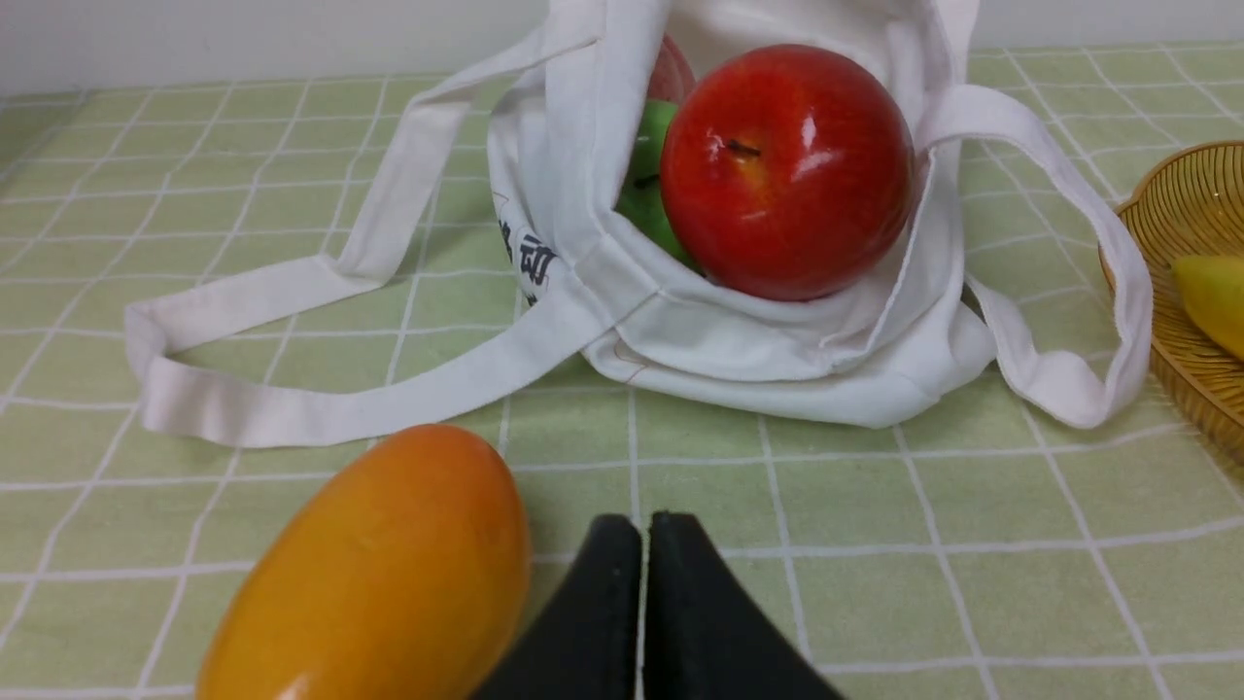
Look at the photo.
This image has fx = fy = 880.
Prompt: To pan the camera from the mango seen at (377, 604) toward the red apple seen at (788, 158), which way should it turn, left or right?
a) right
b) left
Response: a)

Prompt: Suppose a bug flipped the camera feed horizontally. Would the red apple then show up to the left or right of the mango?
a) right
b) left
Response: b)

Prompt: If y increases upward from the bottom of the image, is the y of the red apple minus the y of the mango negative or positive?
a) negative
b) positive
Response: b)

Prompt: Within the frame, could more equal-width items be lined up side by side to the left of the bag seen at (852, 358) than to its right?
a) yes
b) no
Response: a)

